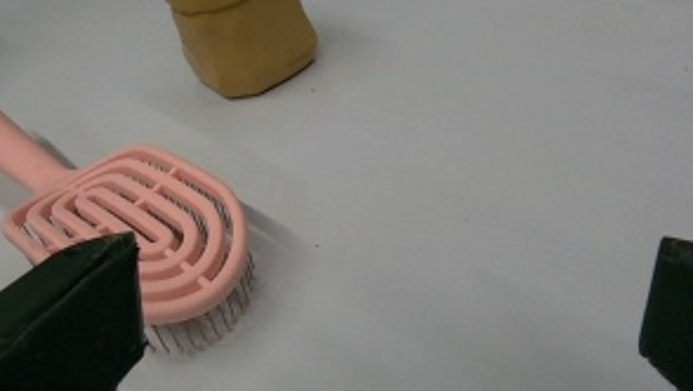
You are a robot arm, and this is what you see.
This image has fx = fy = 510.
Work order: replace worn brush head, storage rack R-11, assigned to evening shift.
**How far is the point at column 239, row 24 from point column 312, row 128 (m)? Digits only.**
0.072

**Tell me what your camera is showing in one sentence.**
A pink vented hairbrush lies bristles down on a pale surface near a mustard-brown object, with my two dark gripper fingers at the sides.

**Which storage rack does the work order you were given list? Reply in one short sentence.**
The work order lists storage rack R-11.

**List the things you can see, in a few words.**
Pink hairbrush, mustard-brown object, dark gripper fingers

**Of the two, the point at column 239, row 24 and point column 665, row 309, which is closest to the camera?**
point column 665, row 309

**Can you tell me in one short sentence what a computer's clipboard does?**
It temporarily holds copied or cut data so it can be pasted elsewhere.

**i need the depth for point column 529, row 142
Use m. Digits only.**
0.253

**Can you measure point column 529, row 142 to point column 602, row 170 (m)? Digits only.**
0.037

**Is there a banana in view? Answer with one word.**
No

